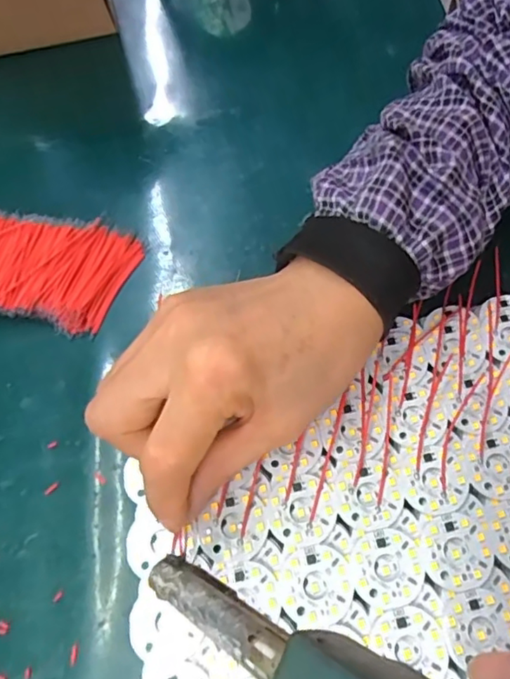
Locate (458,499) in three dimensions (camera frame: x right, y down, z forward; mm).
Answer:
(93, 72, 244)

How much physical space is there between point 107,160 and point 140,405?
0.239 metres

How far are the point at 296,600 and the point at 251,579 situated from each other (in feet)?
0.068

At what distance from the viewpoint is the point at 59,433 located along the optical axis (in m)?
0.307

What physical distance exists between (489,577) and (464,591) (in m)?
0.012

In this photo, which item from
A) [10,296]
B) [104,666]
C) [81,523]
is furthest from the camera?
[10,296]

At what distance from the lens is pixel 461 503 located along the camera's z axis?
243 mm

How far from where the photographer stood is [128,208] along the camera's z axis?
36.6 centimetres

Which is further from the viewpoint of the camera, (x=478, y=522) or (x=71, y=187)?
(x=71, y=187)

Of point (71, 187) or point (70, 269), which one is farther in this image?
point (71, 187)

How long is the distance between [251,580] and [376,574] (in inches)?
2.09

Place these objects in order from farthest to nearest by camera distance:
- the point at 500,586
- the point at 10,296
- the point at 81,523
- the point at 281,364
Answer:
the point at 10,296
the point at 81,523
the point at 500,586
the point at 281,364

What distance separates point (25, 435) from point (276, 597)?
156 mm

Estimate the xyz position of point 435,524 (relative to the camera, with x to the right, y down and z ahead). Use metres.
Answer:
(0.081, 0.081, 0.241)

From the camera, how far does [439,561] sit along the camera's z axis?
0.235 metres

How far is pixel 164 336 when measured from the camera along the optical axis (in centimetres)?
21.6

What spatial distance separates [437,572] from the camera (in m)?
0.233

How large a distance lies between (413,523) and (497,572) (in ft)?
0.129

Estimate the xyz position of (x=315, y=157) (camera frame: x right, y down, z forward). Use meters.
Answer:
(0.045, -0.129, 0.385)

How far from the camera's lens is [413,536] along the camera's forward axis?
0.790 feet

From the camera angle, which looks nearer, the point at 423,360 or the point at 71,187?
the point at 423,360

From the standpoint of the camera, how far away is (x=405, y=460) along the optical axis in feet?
0.838

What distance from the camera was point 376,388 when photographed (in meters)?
0.273
